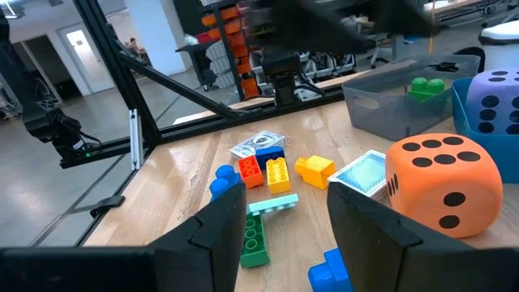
Which way, leftward or rightward in the camera's view, must the green brick at (255, 251) be slid to knock into the big orange spotted die at (442, 173)?
rightward
In the image, which direction should the big orange spotted die at (442, 173) be nudged to increase its distance from the green brick at (255, 251), left or right?
right
If you convert top-origin pixel y to y-up coordinates using y' = height - y, which has the smaller y', the big orange spotted die at (442, 173) or the green brick at (255, 251)?
the green brick
A scan reads the image's pixels row by row starting from the bottom. Which does it reach first, the green brick at (255, 251) or the big orange spotted die at (442, 173)?
the green brick
